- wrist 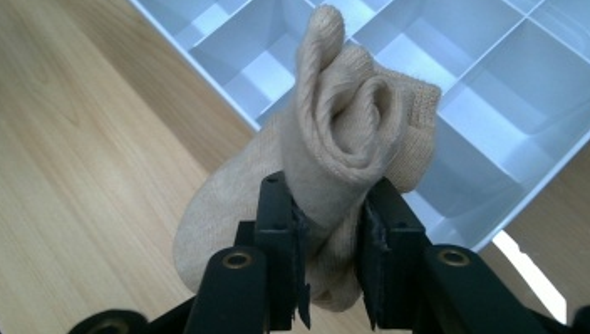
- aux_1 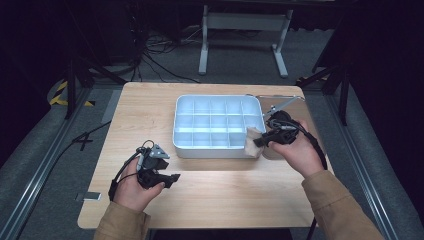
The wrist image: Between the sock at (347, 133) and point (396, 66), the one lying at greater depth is point (396, 66).
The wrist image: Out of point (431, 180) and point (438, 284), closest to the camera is point (438, 284).
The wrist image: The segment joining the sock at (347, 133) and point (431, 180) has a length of 168 mm.
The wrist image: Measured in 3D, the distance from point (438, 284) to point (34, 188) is 299 mm.
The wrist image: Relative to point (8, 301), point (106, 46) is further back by 48 mm.
